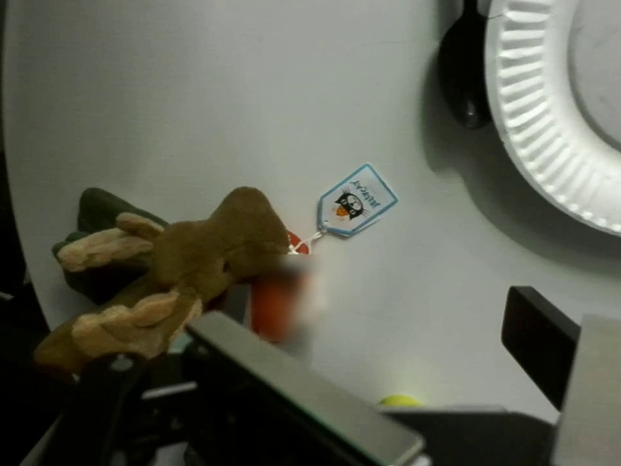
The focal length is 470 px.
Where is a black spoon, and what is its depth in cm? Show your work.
Pixel: (463, 70)
Edges: (436, 66), (483, 64)
Size in pixels = sqrt((483 - 436)^2 + (66 - 64)^2) = 47 px
True size: about 2.4 cm
Depth = focal length * true size / size in pixels = 470 * 2.4 / 47 = 24.0 cm
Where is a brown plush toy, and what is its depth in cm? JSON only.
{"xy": [196, 252], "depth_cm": 24.4}
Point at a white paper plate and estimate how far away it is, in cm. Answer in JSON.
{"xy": [528, 97], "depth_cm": 25.5}
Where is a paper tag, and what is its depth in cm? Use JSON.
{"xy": [356, 201], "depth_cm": 31.2}
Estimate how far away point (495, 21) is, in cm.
23.6
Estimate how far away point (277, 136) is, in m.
0.306
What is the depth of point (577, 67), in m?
0.252
